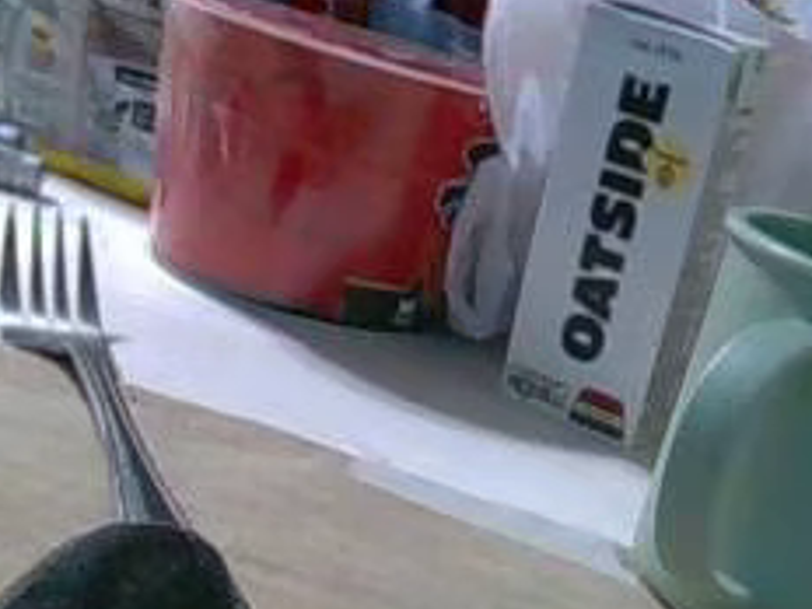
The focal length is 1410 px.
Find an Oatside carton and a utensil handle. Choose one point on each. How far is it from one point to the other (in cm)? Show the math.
Oatside carton: pixel (624, 250), depth ≈ 39.7 cm
Utensil handle: pixel (771, 355), depth ≈ 26.2 cm
Offset across the image ≈ 4.7 cm
Depth offset = 39.7 − 26.2 = 13.5 cm
Distance = √(offset across the image² + depth offset²) = √(4.7² + 13.5²) = 14.3 cm
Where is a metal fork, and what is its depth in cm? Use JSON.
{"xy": [50, 320], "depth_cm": 35.4}
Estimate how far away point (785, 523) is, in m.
0.273
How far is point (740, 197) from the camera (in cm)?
39.4
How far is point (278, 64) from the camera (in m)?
0.411
